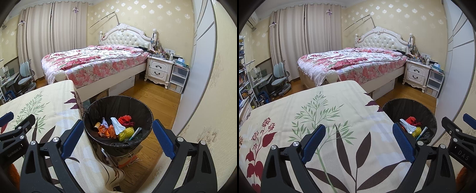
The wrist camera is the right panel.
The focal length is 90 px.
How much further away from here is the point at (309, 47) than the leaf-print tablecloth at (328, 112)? 1.91 metres
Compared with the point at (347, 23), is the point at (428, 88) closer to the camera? yep
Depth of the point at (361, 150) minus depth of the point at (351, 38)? -2.60 metres
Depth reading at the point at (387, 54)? 1.48 metres
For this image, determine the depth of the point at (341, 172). 0.13 metres
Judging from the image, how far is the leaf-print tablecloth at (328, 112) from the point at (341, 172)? 0.18 metres
